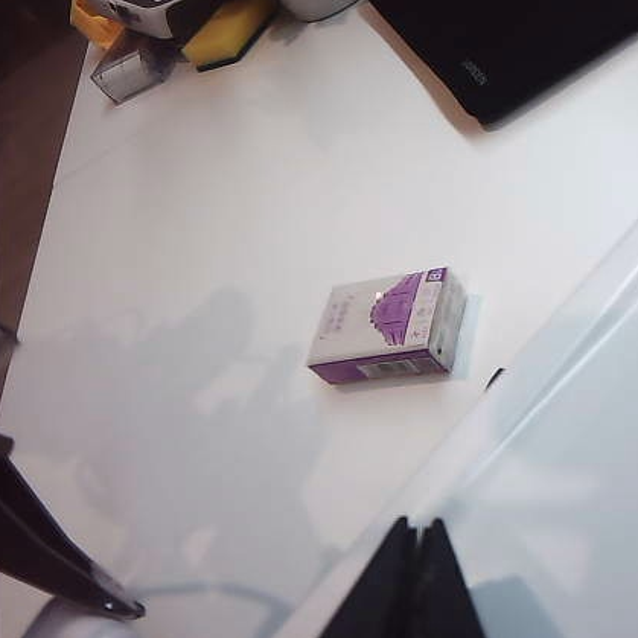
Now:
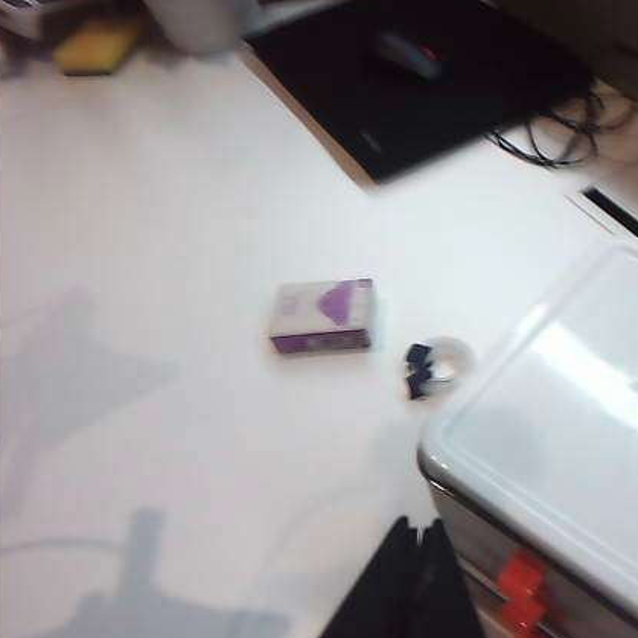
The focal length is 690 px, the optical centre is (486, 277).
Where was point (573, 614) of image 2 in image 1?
out of view
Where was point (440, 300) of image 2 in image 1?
[556, 291]
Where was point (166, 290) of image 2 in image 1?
[232, 303]
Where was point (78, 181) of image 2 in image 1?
[184, 183]
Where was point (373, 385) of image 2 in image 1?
[444, 438]
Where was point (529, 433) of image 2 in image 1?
out of view
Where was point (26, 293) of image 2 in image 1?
[107, 318]
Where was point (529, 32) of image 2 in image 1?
out of view
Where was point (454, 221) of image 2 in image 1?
[587, 165]
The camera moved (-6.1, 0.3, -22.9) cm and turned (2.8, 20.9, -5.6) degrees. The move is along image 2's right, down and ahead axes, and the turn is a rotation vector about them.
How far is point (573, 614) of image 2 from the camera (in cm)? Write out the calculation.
Same point in image 1: out of view, so can't triangulate
Estimated depth: about 30.3 cm
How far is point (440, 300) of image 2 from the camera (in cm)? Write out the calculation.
Same point in image 1: (556, 291)
Lens distortion: small
With the camera's turn undone = (556, 291) rotated by (-2.8, -20.9, 5.6) degrees = (296, 320)
Shift in x = 296 - 440 = -144 px
Pixels from centre = 296 - 486 = -190 px
Depth = (focal length * move right - pixels from centre * move ahead) / shift = (690 * (-6.1) - (-190) * (-22.9)) / (-144) = (-4209 - 4351) / (-144) = -8560 / (-144) = 59.4 cm
